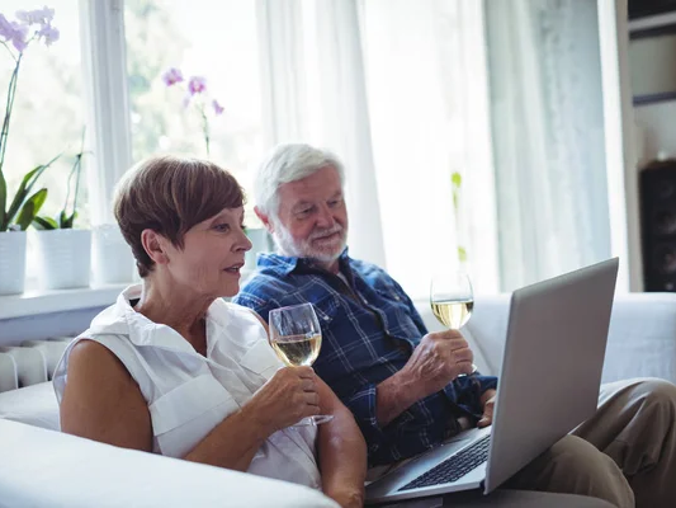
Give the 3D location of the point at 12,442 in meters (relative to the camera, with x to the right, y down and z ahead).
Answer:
(-0.50, 0.29, 1.23)

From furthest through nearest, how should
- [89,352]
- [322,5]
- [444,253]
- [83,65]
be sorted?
[444,253] → [322,5] → [83,65] → [89,352]

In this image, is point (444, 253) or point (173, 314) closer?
point (173, 314)

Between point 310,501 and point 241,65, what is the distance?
2263mm

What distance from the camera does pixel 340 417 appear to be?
160 cm

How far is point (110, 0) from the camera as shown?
2398 mm

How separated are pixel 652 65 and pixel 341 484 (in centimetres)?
451

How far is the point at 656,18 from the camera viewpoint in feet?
16.7

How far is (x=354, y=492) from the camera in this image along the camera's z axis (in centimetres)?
141

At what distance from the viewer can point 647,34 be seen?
5.14 m

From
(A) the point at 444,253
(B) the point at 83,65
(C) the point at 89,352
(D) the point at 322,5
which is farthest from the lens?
(A) the point at 444,253

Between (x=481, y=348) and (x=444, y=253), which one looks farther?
(x=444, y=253)

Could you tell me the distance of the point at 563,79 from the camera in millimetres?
3683

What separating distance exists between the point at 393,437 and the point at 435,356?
0.80ft

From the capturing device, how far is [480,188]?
12.2 ft

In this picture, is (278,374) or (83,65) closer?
(278,374)

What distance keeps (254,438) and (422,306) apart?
1176 millimetres

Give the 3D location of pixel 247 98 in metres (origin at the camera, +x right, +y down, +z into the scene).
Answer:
(-0.33, -0.57, 2.95)

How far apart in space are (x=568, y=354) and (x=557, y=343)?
0.24 feet

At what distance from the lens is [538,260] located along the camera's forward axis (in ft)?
12.5

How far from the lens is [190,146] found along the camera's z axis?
2.74m

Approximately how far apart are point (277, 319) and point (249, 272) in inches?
49.3

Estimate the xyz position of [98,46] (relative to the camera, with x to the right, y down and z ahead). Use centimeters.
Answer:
(-71, -62, 237)
